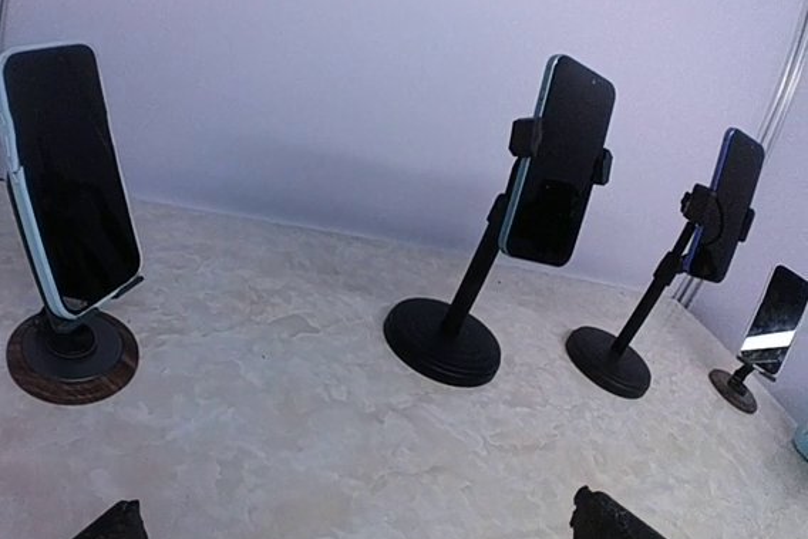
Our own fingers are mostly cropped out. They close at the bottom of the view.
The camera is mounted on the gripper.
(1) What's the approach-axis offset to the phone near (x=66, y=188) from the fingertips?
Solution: Close to 17.1 centimetres.
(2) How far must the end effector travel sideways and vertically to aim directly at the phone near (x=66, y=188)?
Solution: It needs 15.3 centimetres to the left and 2.9 centimetres up.
